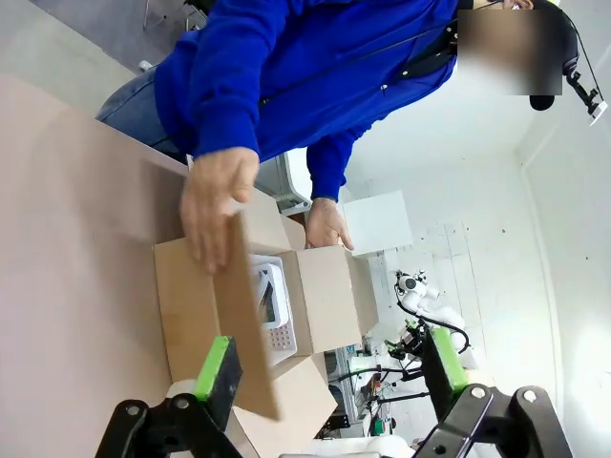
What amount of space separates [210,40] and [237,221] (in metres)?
0.259

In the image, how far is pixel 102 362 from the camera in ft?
1.178

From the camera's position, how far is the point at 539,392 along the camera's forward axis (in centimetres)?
7.9

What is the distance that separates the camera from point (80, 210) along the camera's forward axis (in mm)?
381

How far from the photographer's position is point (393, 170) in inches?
134.72

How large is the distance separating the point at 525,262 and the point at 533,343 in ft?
2.607

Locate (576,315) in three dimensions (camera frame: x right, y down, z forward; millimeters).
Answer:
(2307, 690, 2258)

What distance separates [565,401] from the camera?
7.675 feet

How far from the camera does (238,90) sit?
404 millimetres

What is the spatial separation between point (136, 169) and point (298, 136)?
33.1cm

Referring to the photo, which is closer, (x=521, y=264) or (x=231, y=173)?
(x=231, y=173)

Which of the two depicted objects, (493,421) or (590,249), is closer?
(493,421)

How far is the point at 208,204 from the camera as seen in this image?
0.400 metres

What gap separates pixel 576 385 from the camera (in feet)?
7.172

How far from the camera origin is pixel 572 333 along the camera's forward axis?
232.2 centimetres

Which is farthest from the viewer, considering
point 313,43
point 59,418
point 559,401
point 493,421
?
point 559,401

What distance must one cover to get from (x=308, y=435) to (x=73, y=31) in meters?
1.975

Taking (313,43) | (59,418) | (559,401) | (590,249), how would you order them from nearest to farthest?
(59,418) < (313,43) < (590,249) < (559,401)

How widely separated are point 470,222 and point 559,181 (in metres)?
1.018

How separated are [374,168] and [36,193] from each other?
10.644 feet

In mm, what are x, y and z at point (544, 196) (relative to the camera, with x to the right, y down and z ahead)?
(2220, -356, 2674)

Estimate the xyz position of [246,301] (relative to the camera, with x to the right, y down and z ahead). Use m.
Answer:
(-0.066, 0.075, 0.384)

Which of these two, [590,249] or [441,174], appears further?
[441,174]
